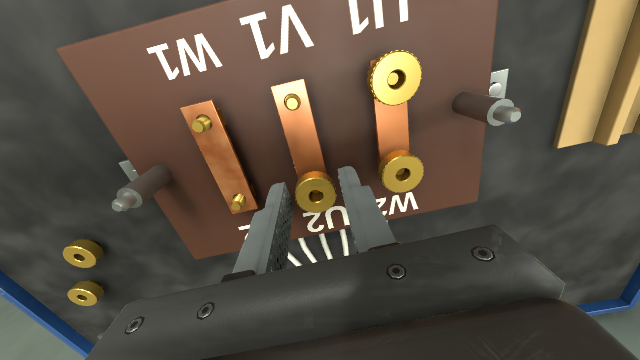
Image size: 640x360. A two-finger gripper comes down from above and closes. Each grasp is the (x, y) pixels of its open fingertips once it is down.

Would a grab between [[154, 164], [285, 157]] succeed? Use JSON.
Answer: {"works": false, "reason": "blocked"}

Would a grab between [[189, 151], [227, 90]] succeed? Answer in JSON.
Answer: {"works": true}

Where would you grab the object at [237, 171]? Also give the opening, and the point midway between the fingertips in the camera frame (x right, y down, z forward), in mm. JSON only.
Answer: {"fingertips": [[197, 166], [257, 151]], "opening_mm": 43, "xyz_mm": [-64, -14, 157]}

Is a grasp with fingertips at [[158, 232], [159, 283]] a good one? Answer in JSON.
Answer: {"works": false, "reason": "misses"}

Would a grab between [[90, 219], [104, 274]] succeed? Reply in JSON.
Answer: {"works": true}

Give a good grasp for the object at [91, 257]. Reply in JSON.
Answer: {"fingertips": [[63, 232], [114, 262]]}

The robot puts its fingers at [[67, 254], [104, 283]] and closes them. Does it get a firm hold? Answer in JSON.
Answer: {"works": false, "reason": "finger_hits_object"}

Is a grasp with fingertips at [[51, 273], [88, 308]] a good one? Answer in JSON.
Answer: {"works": false, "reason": "misses"}

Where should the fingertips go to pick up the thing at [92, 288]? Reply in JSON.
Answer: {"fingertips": [[66, 276], [114, 298]]}

